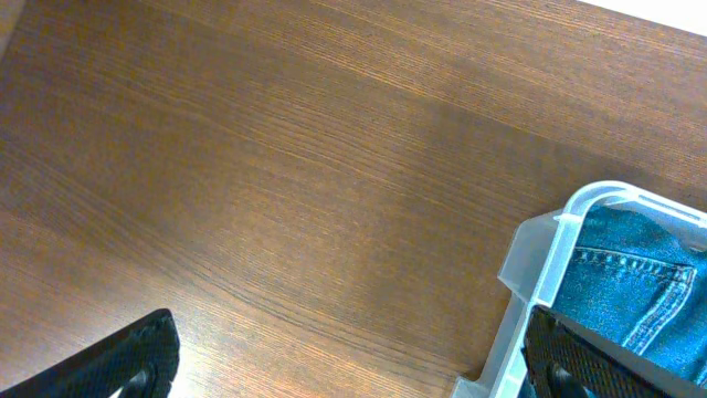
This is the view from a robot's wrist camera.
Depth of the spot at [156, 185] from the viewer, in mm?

about 391 millimetres

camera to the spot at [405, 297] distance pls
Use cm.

about 36.1 centimetres

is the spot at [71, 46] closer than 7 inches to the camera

nope

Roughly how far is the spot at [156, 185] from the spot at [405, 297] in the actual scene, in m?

about 0.294 metres

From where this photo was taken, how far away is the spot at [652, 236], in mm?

about 218 millimetres

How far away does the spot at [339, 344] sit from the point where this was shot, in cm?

about 36.2 centimetres

